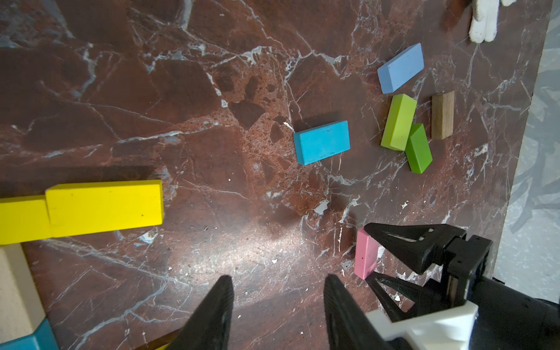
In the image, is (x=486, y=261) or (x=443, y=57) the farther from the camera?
(x=443, y=57)

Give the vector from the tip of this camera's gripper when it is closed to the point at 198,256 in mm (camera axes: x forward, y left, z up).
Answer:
(85, 74, -20)

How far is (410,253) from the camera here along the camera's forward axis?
0.176 meters

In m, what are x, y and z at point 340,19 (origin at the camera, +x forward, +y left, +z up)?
(0.200, -0.063, 0.148)

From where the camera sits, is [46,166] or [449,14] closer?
[46,166]

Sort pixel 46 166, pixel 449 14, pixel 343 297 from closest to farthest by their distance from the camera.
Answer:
1. pixel 343 297
2. pixel 46 166
3. pixel 449 14

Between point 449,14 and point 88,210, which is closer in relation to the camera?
point 88,210

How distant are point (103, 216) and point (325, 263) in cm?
22.8

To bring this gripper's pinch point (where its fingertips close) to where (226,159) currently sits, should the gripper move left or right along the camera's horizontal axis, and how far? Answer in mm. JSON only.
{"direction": "left", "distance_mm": 47}

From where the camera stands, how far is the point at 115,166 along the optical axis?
14.3cm

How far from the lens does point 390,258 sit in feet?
1.013

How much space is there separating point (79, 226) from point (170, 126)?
8.5 cm

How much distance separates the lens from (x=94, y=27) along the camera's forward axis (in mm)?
126

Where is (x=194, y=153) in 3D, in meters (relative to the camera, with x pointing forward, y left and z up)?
(0.164, 0.070, 0.016)

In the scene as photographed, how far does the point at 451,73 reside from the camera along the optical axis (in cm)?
29.4

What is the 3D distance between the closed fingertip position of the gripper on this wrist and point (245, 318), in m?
0.157

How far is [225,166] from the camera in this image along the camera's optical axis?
176mm

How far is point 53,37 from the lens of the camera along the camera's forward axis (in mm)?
119

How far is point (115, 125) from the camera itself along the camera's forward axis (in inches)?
5.47

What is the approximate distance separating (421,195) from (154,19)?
1.270ft

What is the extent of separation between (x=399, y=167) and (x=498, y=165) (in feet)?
1.078

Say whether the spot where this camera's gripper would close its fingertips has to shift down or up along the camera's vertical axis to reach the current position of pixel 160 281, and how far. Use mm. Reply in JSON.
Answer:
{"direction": "down", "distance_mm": 36}

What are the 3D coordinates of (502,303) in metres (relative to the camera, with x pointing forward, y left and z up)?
(0.144, -0.165, -0.089)

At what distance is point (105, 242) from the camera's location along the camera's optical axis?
0.148m

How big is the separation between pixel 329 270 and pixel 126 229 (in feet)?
0.736

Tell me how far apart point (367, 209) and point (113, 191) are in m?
0.270

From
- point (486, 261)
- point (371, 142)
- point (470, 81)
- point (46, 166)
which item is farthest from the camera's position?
point (470, 81)
